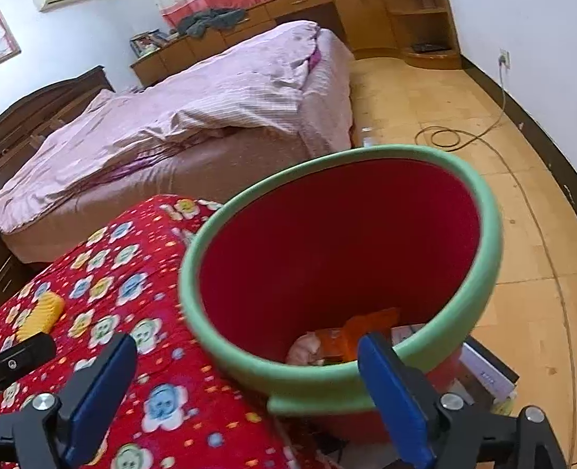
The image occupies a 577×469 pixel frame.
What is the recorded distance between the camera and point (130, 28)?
2.97 m

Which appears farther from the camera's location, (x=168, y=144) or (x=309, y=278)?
(x=168, y=144)

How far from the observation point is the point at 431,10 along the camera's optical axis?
1695mm

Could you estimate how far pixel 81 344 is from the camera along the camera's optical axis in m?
0.26

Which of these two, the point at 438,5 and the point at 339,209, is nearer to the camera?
the point at 339,209

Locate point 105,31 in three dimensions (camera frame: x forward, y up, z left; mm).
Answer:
(2632, 2281, 1906)

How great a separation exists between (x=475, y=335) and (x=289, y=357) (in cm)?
55.7

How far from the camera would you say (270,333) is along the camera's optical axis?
0.34 m

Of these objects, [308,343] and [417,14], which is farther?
[417,14]

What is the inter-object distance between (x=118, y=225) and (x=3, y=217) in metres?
1.68

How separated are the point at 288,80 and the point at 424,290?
0.73m

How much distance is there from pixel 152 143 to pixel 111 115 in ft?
4.70

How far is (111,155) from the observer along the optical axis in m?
1.01

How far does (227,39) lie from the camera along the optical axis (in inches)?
106.50

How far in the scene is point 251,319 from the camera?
314 mm

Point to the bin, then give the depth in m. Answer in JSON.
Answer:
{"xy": [483, 220], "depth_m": 0.175}

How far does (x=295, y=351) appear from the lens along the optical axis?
0.36 meters

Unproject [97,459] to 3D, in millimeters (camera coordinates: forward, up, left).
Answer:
(159, -160, 130)
